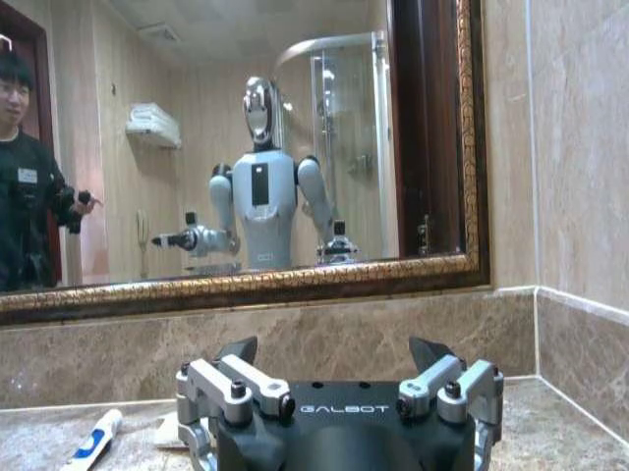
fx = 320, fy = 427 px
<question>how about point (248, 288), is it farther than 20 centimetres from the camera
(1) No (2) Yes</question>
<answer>2</answer>
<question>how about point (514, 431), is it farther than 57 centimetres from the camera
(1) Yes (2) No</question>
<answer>2</answer>
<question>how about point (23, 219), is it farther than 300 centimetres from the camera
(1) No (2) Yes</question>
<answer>1</answer>
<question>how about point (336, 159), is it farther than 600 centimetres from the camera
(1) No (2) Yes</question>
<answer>1</answer>
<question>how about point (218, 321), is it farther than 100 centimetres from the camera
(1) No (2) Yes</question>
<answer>1</answer>
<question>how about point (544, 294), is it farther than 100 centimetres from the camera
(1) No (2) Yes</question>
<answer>1</answer>
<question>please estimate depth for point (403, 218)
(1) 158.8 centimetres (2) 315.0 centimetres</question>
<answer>1</answer>
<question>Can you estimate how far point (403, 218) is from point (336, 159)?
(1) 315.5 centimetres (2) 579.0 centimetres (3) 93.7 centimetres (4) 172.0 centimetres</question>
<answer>3</answer>
